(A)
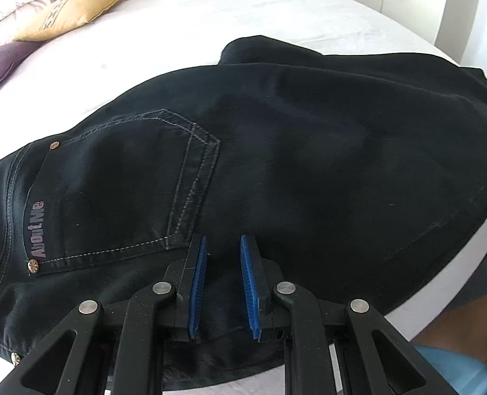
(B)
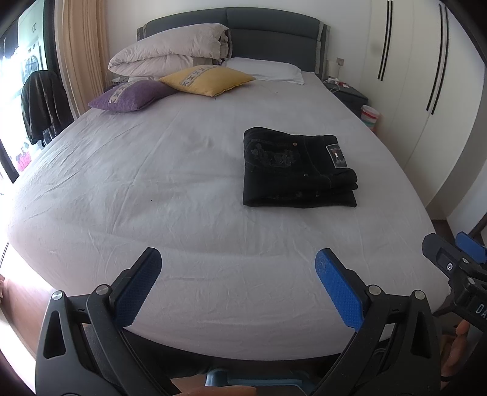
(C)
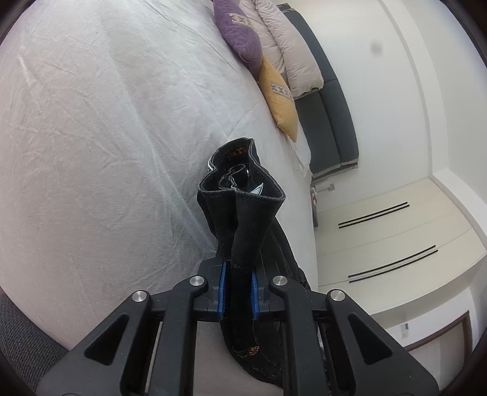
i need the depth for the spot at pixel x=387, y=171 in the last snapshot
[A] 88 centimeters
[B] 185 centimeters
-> B
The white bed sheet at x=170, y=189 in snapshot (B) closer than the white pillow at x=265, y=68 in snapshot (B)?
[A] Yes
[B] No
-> A
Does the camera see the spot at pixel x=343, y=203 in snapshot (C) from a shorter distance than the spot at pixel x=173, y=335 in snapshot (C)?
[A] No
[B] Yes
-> A
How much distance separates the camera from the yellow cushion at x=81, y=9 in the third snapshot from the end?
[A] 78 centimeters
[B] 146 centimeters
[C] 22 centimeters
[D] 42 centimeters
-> D
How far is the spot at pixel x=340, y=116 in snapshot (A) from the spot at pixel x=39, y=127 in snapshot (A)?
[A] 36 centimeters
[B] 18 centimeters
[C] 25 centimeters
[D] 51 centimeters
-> A
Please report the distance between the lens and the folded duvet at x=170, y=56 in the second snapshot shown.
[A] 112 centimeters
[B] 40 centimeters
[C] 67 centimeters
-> A
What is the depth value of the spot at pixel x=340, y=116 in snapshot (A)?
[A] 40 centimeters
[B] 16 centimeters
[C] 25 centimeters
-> B
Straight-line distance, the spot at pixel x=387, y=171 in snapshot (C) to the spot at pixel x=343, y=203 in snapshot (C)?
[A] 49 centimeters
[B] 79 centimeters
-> B
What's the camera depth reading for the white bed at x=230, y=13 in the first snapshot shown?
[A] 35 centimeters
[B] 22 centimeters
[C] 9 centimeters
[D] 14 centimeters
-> A
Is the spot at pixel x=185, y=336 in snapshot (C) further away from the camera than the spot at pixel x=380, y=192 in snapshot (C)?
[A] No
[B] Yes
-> A
